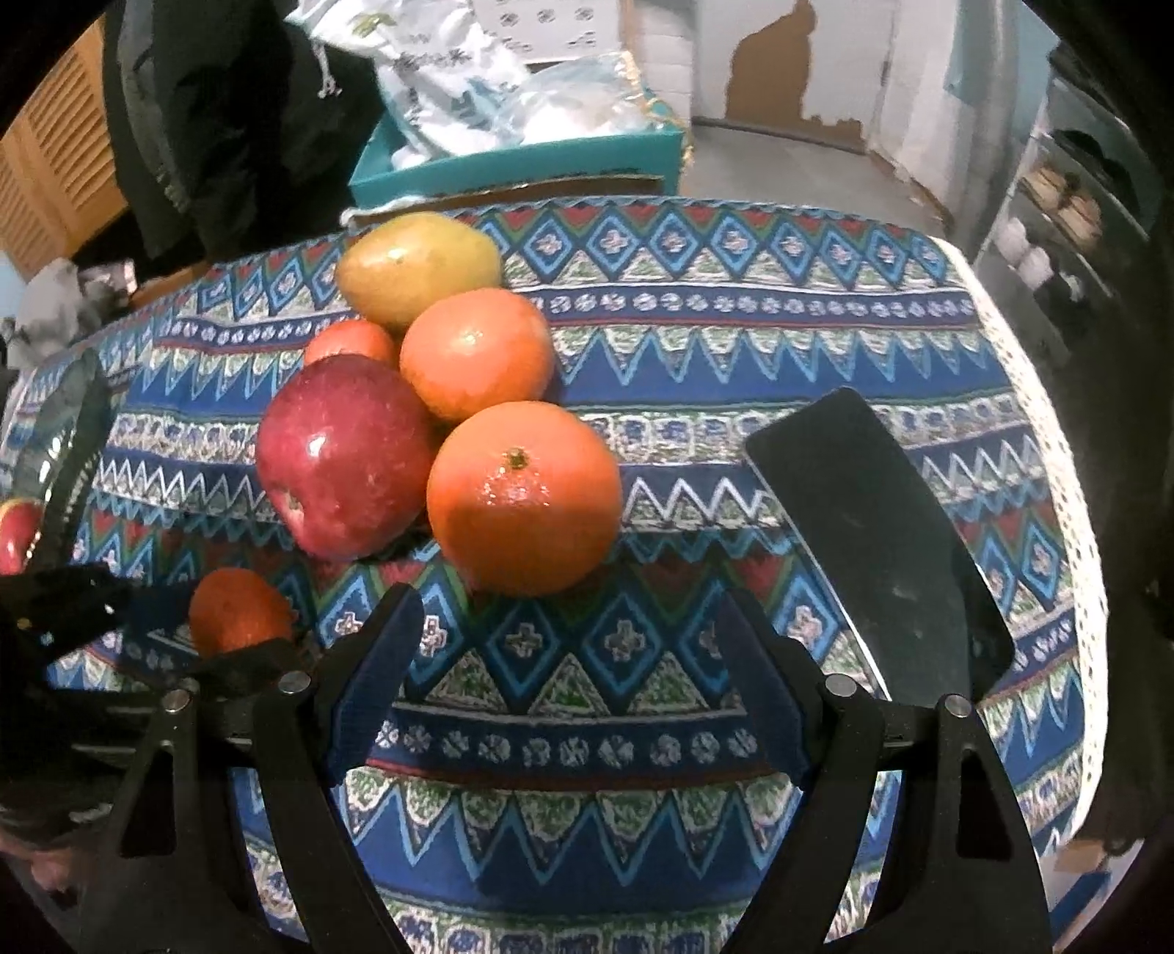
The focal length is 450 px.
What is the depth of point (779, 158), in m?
1.04
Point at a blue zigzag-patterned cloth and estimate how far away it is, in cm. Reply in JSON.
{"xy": [569, 783], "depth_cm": 12.8}
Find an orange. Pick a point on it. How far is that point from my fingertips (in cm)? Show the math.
Where the fingertips would meet: pixel (571, 599), depth ≈ 12.9 cm
Orange: pixel (523, 485), depth ≈ 13.1 cm
Forward = object depth - fingertip depth = 13.1 - 12.9 = 0.2 cm
Right of the fingertips ≈ -1.4 cm
Down from the fingertips ≈ -3.3 cm
Straight-line distance = √(forward² + right² + down²) = √(0.2² + (-1.4)² + (-3.3)²) = 3.6 cm
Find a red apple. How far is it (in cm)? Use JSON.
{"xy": [344, 439], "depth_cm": 13.1}
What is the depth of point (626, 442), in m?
0.20
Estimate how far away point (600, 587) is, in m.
0.17
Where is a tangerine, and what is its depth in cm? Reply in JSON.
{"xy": [234, 610], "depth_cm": 12.6}
